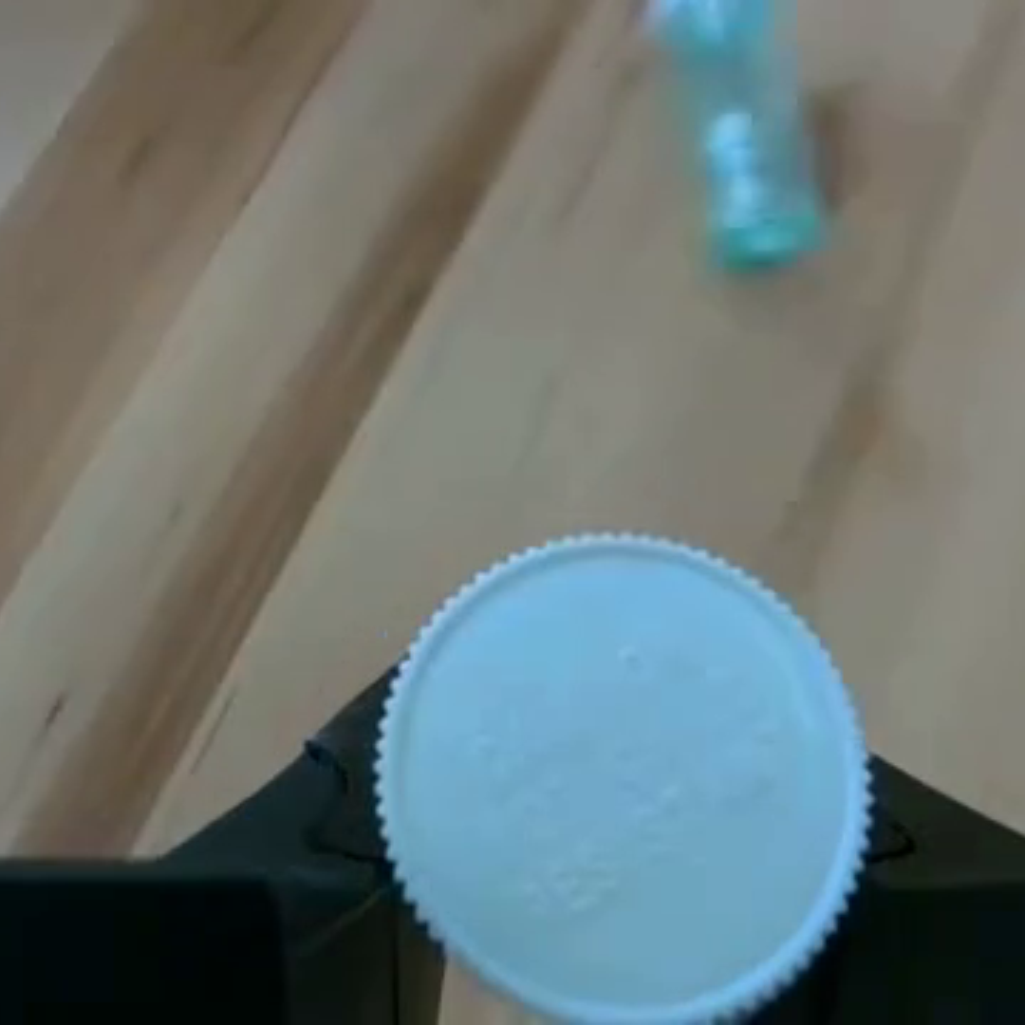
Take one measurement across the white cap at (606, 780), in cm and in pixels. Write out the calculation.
Real span ≈ 3.2 cm
Opposite edges: (380, 780), (866, 780)
Apparent span = 866 − 380 = 486 px
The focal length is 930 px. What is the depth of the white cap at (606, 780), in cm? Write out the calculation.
Depth = focal length × real span ÷ apparent span = 930 × 3.2 ÷ 486 = 6.1 cm
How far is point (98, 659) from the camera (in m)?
0.176
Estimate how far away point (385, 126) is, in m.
0.203
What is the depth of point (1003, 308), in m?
0.209
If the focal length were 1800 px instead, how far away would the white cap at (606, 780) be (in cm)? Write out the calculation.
Depth = focal length × real span ÷ apparent span = 1800 × 3.2 ÷ 486 = 11.9 cm
